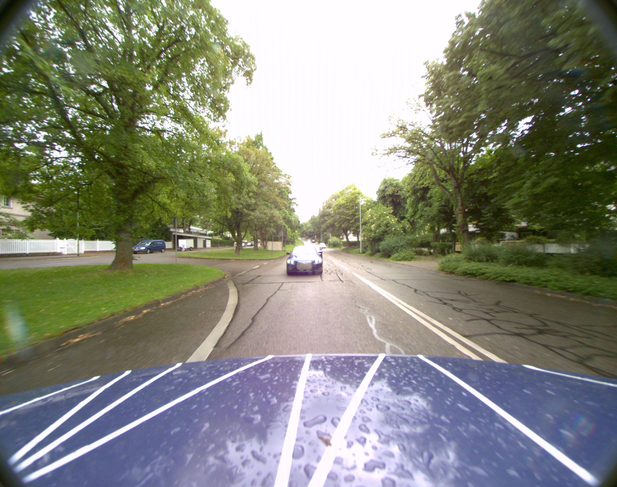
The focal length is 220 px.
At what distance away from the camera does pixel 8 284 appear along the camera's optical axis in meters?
6.92

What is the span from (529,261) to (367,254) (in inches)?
707

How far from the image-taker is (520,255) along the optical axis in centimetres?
853

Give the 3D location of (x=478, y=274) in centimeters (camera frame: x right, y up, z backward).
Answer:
(715, -119, -917)

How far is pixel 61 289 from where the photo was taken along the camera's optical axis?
262 inches

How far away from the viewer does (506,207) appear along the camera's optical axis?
7.98m

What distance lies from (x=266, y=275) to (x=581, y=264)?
11.9 m

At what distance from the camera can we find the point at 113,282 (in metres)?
7.93

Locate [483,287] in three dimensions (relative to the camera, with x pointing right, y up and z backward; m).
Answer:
(7.04, -1.67, -8.77)

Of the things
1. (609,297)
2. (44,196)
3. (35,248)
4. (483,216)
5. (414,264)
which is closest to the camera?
(609,297)

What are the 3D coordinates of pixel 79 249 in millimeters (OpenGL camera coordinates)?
(-22256, -331, -20954)

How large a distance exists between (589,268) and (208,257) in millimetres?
23187

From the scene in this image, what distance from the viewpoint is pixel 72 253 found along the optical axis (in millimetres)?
23733

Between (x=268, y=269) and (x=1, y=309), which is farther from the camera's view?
(x=268, y=269)

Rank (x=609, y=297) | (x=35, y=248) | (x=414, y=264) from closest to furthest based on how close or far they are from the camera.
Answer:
(x=609, y=297) < (x=414, y=264) < (x=35, y=248)

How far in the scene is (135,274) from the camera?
9405 millimetres

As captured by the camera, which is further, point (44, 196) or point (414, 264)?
point (414, 264)

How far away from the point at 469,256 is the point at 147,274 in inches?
608

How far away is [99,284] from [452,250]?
79.5ft

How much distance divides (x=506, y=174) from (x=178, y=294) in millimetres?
16365

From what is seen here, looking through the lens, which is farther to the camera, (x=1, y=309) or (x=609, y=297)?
(x=609, y=297)

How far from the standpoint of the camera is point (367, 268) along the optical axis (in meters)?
13.8

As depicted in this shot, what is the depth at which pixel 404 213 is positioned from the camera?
28547mm
